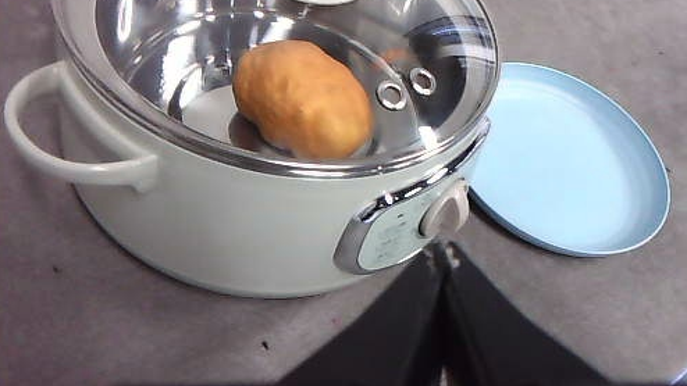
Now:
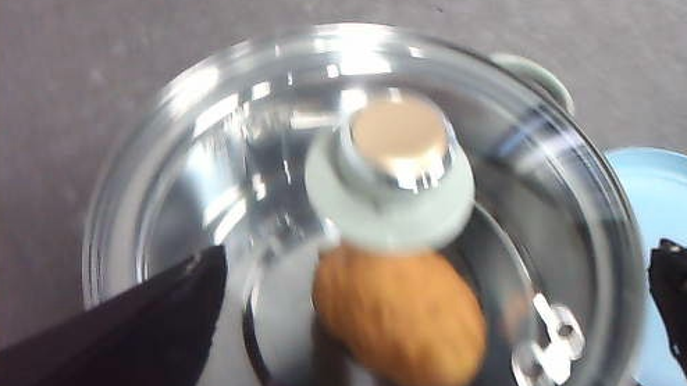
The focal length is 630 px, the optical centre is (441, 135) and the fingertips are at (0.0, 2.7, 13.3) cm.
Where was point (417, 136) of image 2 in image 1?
out of view
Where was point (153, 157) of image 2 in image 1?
out of view
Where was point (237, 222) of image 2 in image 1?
[189, 31]
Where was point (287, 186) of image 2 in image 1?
[232, 20]
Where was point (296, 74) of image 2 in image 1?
out of view
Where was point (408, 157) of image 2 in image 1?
out of view
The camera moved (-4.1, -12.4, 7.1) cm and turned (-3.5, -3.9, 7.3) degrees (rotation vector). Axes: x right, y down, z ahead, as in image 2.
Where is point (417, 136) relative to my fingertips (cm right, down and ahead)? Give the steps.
In image 1: out of view, so can't triangulate
Depth ≈ 25.5 cm
Right of the camera = (x - centre x) * depth / focal length = (417 - 441) * 25.5 / 630 = -1.0 cm
Down from the camera = (y - centre y) * depth / focal length = (136 - 135) * 25.5 / 630 = 0.0 cm
From the fingertips = (right, down, depth) - fingertips = (-1.0, 0.0, 25.5) - (0.0, 2.7, 13.3) = (-1.0, -2.7, 12.2) cm
Would closing now pinch that exact spot? no
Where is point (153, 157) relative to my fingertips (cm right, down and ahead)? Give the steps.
In image 1: out of view, so can't triangulate
Depth ≈ 29.3 cm
Right of the camera = (x - centre x) * depth / focal length = (153 - 441) * 29.3 / 630 = -13.4 cm
Down from the camera = (y - centre y) * depth / focal length = (157 - 135) * 29.3 / 630 = 1.0 cm
From the fingertips = (right, down, depth) - fingertips = (-13.4, 1.0, 29.3) - (0.0, 2.7, 13.3) = (-13.4, -1.7, 16.0) cm
Would closing now pinch that exact spot? no
